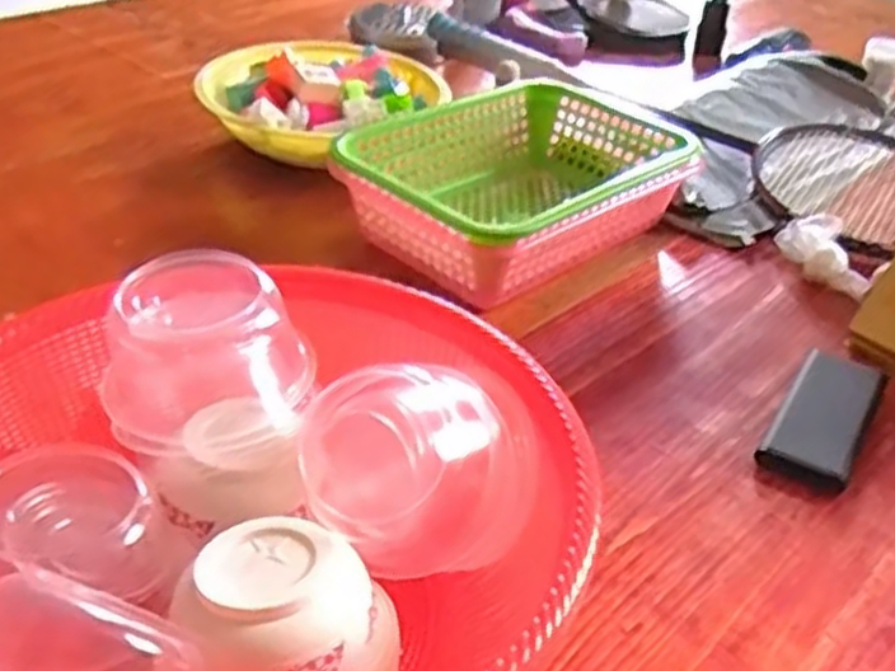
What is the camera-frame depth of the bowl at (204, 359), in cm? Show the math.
Edges: (103, 373), (315, 373)
Physical span parallel to the image plane ≈ 11.7 cm
Span in the image = 315 - 103 = 212 px
Focal length ≈ 940 px
Distance from the camera = focal length · physical span / span in the image = 940 · 11.7 / 212 = 51.9 cm
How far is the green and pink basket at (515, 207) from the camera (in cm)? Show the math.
Edges: (378, 248), (648, 113)
Physical span parallel to the image plane ≈ 27.2 cm
Span in the image = √((648 - 378)² + (248 - 113)²) = 302 px
Distance from the camera = focal length · physical span / span in the image = 940 · 27.2 / 302 = 84.7 cm
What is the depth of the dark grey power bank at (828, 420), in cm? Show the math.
Edges: (847, 358), (799, 480)
Physical span parallel to the image plane ≈ 9.6 cm
Span in the image = √((847 - 799)² + (480 - 358)²) = 131 px
Distance from the camera = focal length · physical span / span in the image = 940 · 9.6 / 131 = 68.9 cm
